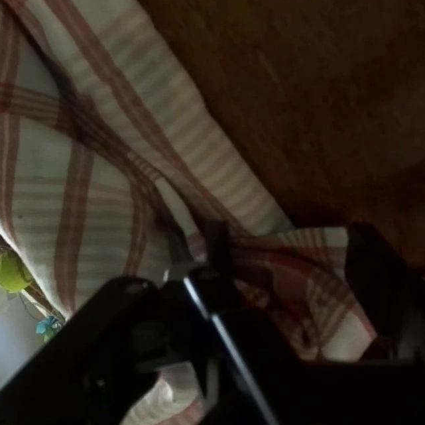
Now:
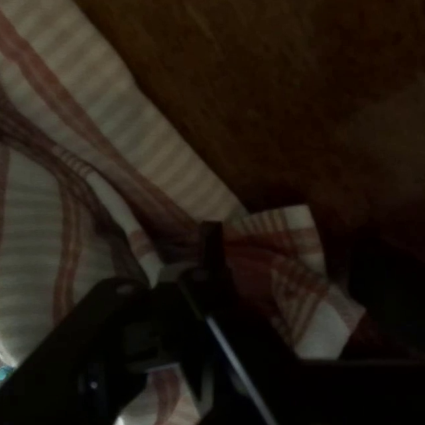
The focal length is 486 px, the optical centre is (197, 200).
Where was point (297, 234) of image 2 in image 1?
[333, 251]
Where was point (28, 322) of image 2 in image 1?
hidden
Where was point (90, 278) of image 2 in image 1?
[150, 269]
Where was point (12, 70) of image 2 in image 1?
[104, 90]
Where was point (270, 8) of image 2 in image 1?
[331, 70]
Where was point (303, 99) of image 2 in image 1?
[352, 143]
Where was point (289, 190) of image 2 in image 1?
[331, 212]
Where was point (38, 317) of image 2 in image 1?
hidden
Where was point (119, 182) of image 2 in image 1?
[182, 189]
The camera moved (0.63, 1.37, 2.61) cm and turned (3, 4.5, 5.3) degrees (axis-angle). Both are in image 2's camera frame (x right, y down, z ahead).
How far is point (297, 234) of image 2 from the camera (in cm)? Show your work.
Match in image 1: (333, 251)
Lens distortion: small
With the camera's turn undone = (333, 251) rotated by (-3, -4.5, -5.3) degrees = (299, 265)
Shift in y = 265 − 234 = 31 px
Pixels from centre = 265 − 200 = 65 px
Depth = (focal length × move down − pixels from centre × move ahead) ÷ shift = (486 × 1.37 − 65 × 2.61) ÷ 31 = (665.82 − 169.65) ÷ 31 = 496.17 ÷ 31 = 16.0 cm
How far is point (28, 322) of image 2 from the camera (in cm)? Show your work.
Match in image 1: hidden, so can't triangulate
Depth by eye ≈ 14.9 cm
